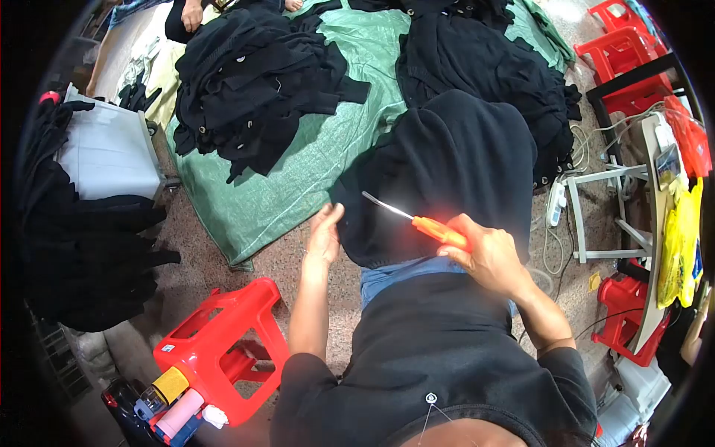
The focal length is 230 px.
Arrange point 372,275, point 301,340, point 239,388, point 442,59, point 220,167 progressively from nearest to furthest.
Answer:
point 301,340, point 372,275, point 442,59, point 220,167, point 239,388

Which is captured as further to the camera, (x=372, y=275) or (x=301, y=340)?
(x=372, y=275)

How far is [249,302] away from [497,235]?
0.773m

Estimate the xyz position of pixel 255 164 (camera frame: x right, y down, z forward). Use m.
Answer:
(-0.407, -0.230, 0.737)

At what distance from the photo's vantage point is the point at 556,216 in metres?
0.647

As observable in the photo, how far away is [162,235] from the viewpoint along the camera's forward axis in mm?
877

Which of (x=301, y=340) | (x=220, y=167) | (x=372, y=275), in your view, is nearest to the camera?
(x=301, y=340)

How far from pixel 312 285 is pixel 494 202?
36.4 cm

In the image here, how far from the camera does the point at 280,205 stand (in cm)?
78.9

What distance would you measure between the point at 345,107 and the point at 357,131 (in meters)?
0.098

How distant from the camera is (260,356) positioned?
2.932ft

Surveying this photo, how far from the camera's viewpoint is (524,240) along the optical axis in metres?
0.379

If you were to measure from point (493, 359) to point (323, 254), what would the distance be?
1.137ft

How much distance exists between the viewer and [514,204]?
35.8cm

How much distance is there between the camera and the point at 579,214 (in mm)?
598

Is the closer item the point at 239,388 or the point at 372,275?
the point at 372,275

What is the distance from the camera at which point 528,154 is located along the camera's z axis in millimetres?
335

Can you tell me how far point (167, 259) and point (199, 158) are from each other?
55.5cm

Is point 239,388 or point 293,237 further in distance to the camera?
point 239,388

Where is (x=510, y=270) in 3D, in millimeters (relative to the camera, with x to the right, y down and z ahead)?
(187, 56, 255)

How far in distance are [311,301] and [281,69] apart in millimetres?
629

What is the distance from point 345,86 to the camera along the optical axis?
0.688 metres

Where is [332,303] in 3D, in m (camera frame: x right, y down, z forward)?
(-0.134, 0.283, 0.817)
